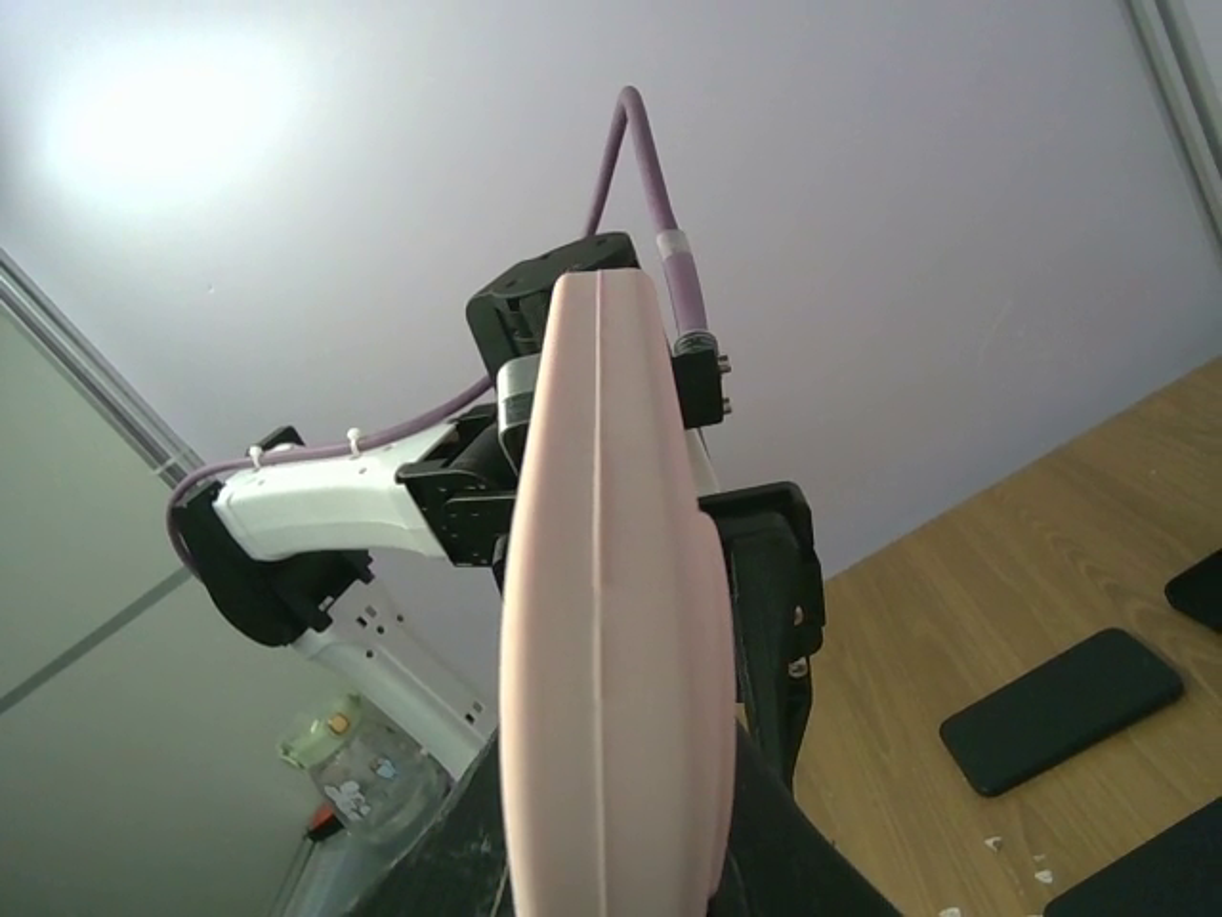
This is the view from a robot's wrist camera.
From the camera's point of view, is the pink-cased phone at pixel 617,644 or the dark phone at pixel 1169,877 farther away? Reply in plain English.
The dark phone, I'd say.

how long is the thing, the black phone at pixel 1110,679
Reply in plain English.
14.7 cm.

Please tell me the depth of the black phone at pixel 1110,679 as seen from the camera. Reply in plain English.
It's roughly 49.5 cm from the lens.

